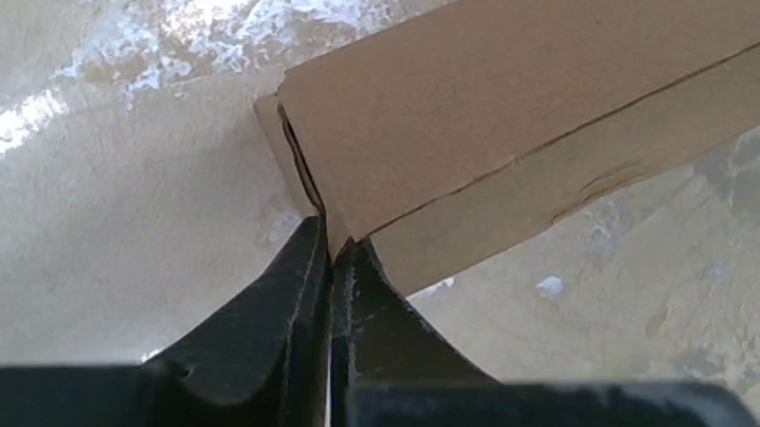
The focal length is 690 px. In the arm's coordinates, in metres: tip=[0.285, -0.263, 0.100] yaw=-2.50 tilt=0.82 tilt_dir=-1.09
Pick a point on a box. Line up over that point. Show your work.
Box: at (590, 48)
Where the gripper would land: (302, 188)
Offset right in the image ≈ 0.055 m
Offset up in the image ≈ 0.042 m
Image right, in the arm's axes = (cos(yaw), sin(yaw)) = (cos(-2.50), sin(-2.50)) = (-0.801, -0.598)
Image up, in the arm's axes = (-sin(yaw), cos(yaw)) = (0.598, -0.801)
Move = offset right · image right + offset up · image up = 0.055 · (-0.801, -0.598) + 0.042 · (0.598, -0.801) = (-0.019, -0.067) m
Target = tip + move = (0.285, -0.263) + (-0.019, -0.067) = (0.266, -0.330) m
Length of the move = √((-0.019)² + (-0.067)²) = 0.070 m
Lined up before moving (within 0.02 m)? 0.070 ≥ 0.02, so no
